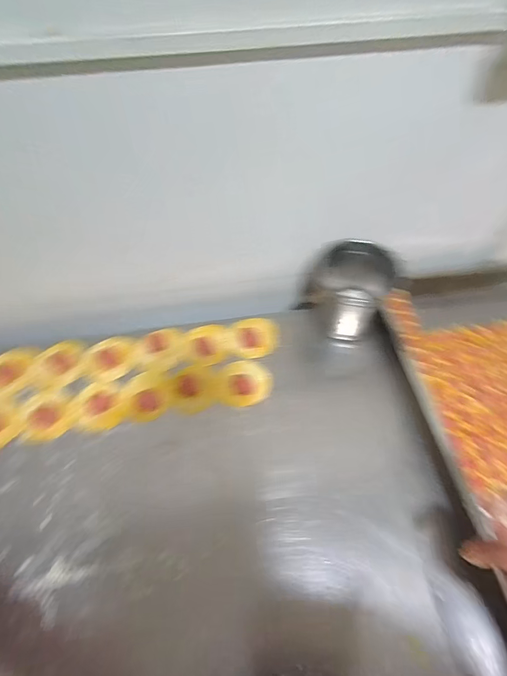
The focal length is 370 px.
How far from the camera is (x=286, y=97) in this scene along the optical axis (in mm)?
785

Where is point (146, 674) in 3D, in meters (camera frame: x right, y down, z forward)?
(-0.122, 0.383, 0.425)

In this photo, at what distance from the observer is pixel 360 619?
18.16 inches

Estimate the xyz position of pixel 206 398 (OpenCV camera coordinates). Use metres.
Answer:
(-0.077, 0.099, 0.608)

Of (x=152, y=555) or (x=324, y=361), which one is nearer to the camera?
(x=152, y=555)

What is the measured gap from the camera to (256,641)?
0.449 m

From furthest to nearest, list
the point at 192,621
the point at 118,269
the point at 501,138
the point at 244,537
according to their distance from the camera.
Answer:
the point at 118,269 → the point at 501,138 → the point at 244,537 → the point at 192,621

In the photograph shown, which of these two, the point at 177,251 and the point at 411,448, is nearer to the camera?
the point at 411,448

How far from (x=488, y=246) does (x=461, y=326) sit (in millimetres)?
175

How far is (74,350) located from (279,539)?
45.3cm

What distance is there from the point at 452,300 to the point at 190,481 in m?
0.679

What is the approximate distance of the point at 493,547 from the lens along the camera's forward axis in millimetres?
383

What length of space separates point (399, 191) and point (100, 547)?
0.829m

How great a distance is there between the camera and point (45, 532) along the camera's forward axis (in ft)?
1.660

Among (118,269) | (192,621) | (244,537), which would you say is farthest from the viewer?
(118,269)

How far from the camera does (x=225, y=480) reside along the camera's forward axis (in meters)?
0.552

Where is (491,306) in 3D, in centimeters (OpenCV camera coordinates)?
(51.0, -6.7, 80.0)

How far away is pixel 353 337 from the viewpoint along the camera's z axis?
0.678 m

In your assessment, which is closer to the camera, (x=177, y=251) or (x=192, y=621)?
(x=192, y=621)

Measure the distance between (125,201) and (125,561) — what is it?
0.883m

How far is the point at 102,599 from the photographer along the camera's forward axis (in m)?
0.470

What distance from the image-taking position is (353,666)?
434mm

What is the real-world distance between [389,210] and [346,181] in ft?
0.379
